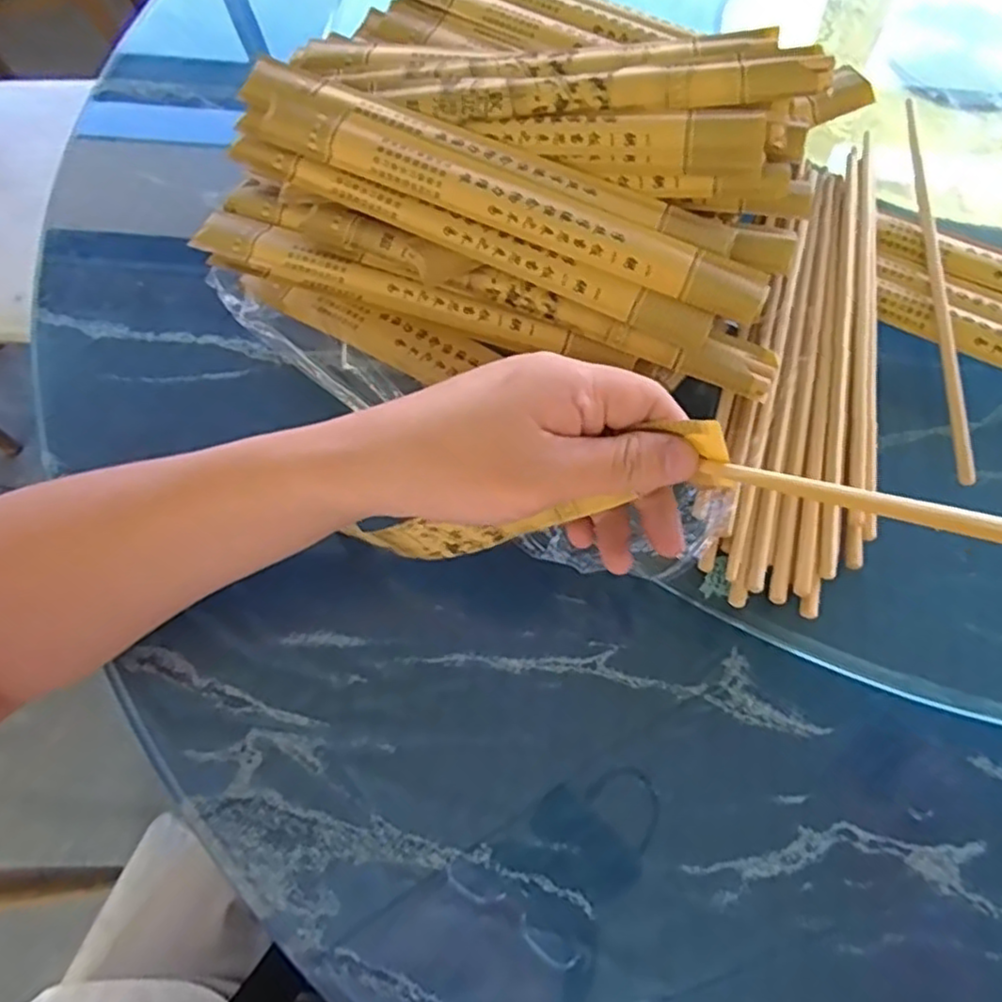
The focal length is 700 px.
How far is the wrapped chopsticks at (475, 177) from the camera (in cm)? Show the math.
Opposite edges: (244, 88), (768, 293)
Physical span ≈ 28.1 cm
Span in the image = √((768 - 244)² + (293 - 88)²) = 563 px
Depth = focal length × physical span / span in the image = 700 × 28.1 / 563 = 34.9 cm
